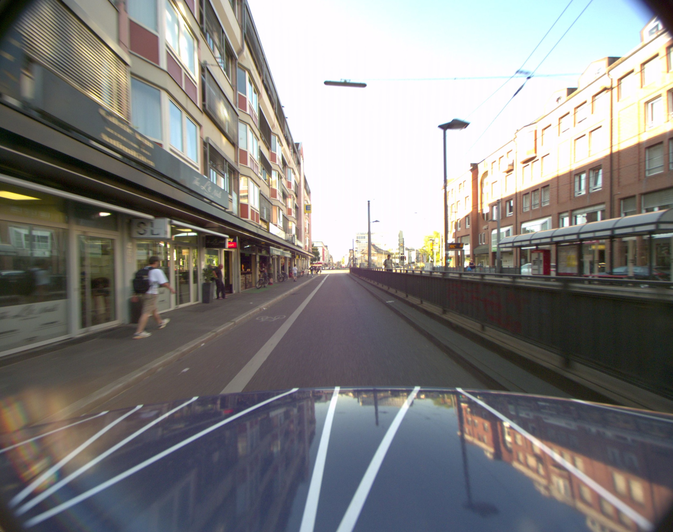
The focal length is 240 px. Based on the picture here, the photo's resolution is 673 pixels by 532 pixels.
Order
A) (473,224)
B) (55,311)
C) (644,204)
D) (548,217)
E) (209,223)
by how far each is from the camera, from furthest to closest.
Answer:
(473,224)
(548,217)
(644,204)
(209,223)
(55,311)

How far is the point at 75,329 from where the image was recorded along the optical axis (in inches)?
193

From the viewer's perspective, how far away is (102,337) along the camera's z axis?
5.37 m

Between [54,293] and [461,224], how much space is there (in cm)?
4704

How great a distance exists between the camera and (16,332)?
13.0ft

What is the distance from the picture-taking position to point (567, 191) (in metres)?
22.6

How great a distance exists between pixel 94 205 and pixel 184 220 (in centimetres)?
200

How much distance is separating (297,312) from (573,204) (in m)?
28.1

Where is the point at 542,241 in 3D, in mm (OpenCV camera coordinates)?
(11523, -1550, 13310)

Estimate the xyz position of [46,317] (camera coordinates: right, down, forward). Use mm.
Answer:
(-5413, 913, 4391)

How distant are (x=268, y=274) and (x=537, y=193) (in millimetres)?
30118

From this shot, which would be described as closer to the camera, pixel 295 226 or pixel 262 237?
pixel 262 237

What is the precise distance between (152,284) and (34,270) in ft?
8.61

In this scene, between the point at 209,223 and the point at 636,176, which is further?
the point at 636,176

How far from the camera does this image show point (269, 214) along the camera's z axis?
62.6 feet

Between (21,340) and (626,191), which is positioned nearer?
(21,340)

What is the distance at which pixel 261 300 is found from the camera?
1098 cm

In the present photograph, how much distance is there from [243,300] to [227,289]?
79.6 inches

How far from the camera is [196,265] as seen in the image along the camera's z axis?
912cm

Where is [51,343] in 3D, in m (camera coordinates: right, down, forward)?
(-5.39, 1.40, 4.45)

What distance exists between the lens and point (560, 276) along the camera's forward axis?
13902 millimetres

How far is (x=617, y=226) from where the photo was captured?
977 cm

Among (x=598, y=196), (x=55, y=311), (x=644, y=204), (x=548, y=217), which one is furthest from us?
(x=548, y=217)
